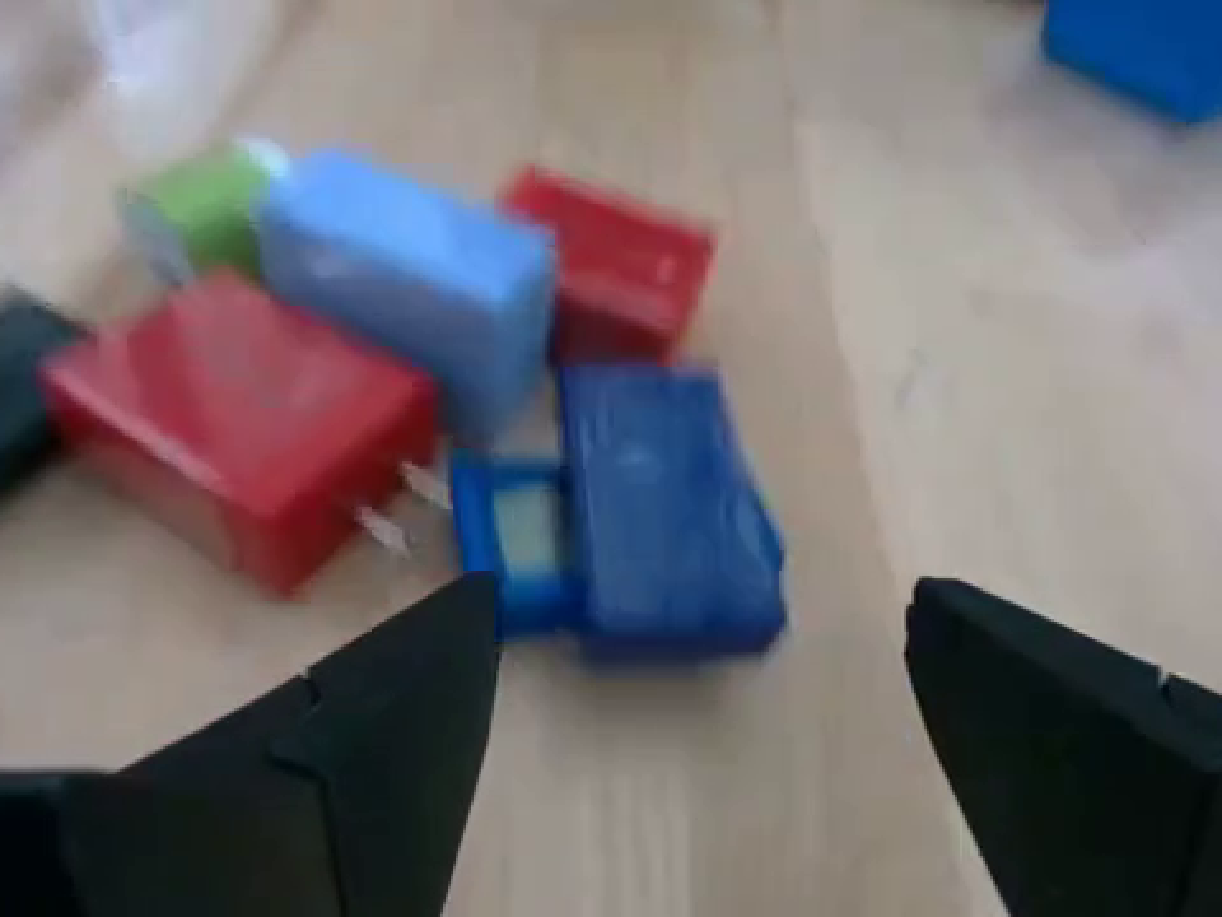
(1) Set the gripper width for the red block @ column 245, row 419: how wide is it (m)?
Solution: About 0.060 metres
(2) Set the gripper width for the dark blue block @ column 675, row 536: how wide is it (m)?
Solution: About 0.036 metres
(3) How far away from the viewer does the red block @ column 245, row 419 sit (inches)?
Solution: About 5.9 inches
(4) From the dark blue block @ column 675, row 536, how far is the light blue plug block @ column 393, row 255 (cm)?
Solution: About 7.7 centimetres
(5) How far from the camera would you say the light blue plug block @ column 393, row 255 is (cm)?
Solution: About 16.0 centimetres
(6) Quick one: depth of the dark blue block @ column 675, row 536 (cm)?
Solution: About 14.5 centimetres
